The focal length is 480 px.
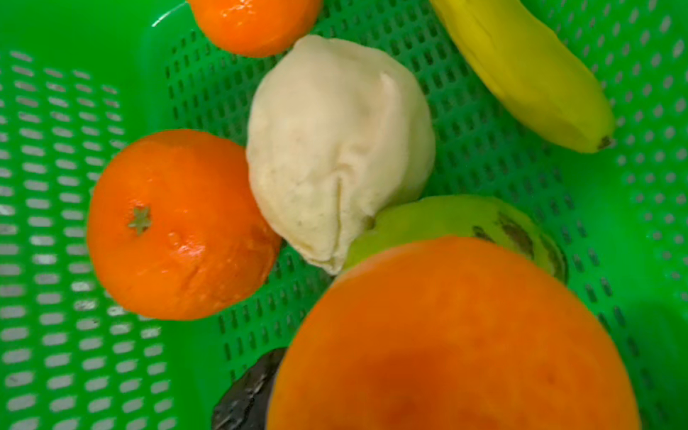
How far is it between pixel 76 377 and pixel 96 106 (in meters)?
0.117

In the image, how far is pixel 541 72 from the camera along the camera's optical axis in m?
0.164

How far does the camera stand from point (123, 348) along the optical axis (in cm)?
22.1

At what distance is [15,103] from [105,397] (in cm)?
11.6

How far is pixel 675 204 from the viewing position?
137 mm

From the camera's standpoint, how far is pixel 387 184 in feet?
0.535

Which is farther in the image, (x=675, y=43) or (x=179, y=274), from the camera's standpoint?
(x=179, y=274)

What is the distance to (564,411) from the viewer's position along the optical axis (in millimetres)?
60

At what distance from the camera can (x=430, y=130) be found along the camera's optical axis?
0.179 metres

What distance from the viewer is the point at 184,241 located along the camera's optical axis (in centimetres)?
19.1

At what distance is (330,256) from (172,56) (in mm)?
155

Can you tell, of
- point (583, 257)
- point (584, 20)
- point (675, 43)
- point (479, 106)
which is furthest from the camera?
point (479, 106)

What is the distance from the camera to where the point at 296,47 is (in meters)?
0.167

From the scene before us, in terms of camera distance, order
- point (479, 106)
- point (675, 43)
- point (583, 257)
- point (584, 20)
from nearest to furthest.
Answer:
point (675, 43) → point (584, 20) → point (583, 257) → point (479, 106)

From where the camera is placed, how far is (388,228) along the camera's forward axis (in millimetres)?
149

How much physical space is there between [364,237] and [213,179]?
0.219 feet

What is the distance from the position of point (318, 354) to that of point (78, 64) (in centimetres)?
23.2

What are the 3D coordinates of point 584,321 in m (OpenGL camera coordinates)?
(0.036, -0.015, -0.066)

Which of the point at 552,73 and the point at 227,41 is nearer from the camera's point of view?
the point at 552,73

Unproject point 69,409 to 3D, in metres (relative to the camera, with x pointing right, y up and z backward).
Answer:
(-0.093, -0.063, -0.198)

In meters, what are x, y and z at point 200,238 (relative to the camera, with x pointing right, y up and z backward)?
(-0.050, -0.007, -0.191)

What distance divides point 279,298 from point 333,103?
0.102 meters

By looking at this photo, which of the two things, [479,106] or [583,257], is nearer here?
[583,257]
